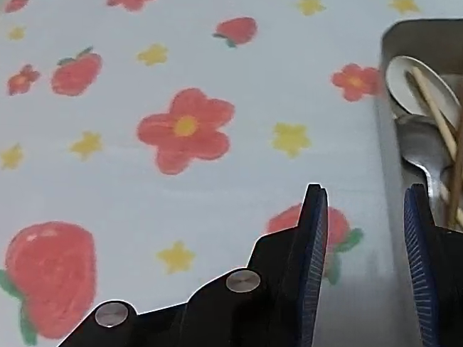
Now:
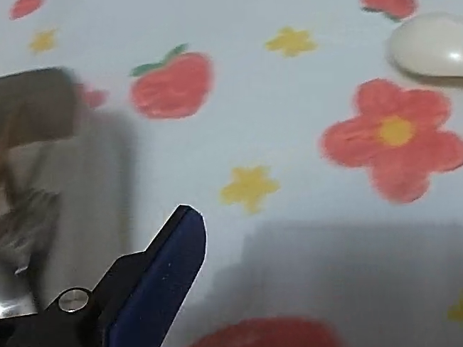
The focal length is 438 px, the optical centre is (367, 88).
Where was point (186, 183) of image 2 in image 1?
out of view
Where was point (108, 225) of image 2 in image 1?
out of view
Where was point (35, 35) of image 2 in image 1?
out of view
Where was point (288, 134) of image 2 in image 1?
out of view
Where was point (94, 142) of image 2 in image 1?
out of view
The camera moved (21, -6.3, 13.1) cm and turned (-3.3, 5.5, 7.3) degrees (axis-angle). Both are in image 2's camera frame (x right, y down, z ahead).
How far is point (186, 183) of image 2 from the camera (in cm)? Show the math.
Match in image 1: out of view, so can't triangulate
Depth by eye ≈ 19.1 cm
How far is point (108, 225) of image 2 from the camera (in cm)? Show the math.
Match in image 1: out of view, so can't triangulate
Depth by eye ≈ 17.1 cm
